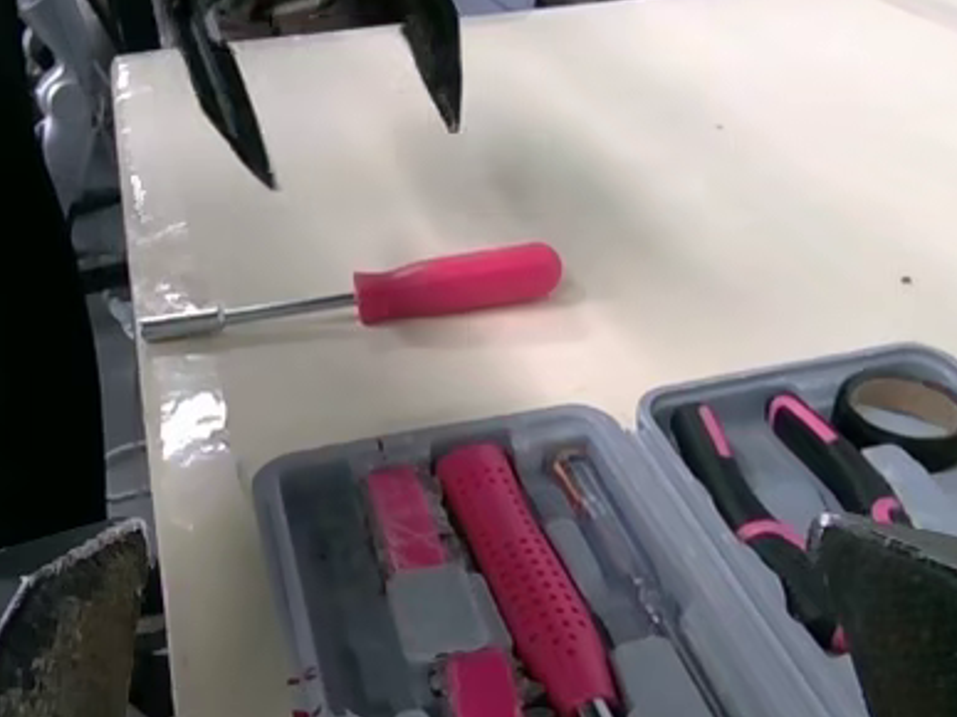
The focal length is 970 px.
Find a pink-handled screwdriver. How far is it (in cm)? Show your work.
Pixel: (500, 278)
Edge pixels: (145, 336), (560, 267)
Span in the image = √((560 − 145)² + (336 − 267)²) = 421 px
Actual span ≈ 17.2 cm
Depth = focal length × actual span ÷ span in the image = 970 × 17.2 ÷ 421 = 39.6 cm
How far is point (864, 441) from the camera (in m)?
0.304
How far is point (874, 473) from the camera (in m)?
0.285
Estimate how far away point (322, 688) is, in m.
0.243
